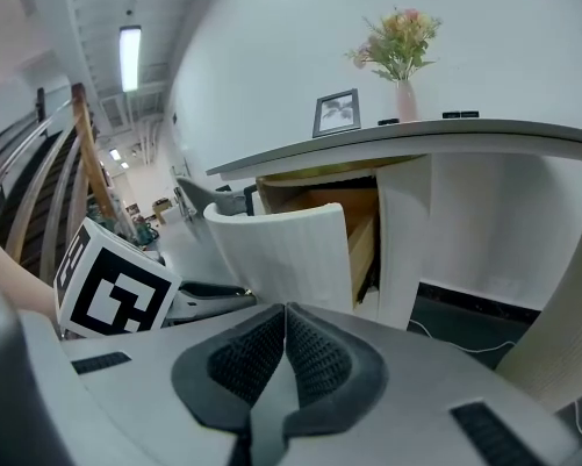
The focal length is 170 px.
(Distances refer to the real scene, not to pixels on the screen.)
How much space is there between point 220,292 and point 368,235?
0.23 meters

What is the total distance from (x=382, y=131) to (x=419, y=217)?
0.23 metres

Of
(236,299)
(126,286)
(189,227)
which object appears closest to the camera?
(126,286)

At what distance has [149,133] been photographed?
10.553ft

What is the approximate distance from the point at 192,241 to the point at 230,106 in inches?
76.22

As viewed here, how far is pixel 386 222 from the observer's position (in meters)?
0.25

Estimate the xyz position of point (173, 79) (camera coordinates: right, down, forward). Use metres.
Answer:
(-1.634, -2.114, 1.634)

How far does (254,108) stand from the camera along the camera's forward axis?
3.128 ft

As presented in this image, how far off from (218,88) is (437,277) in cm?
189.2

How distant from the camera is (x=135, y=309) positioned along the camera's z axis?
8.5 cm

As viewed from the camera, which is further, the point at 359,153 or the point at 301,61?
the point at 301,61

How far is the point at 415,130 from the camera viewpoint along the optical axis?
10.6 centimetres

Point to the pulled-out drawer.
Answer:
(287, 249)

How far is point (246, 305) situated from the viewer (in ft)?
0.66

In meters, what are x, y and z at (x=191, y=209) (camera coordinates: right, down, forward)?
(-2.228, -0.493, 3.568)

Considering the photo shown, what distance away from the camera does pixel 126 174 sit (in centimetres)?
340.5

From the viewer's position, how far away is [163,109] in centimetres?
252.1

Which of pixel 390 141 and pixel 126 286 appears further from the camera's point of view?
pixel 390 141
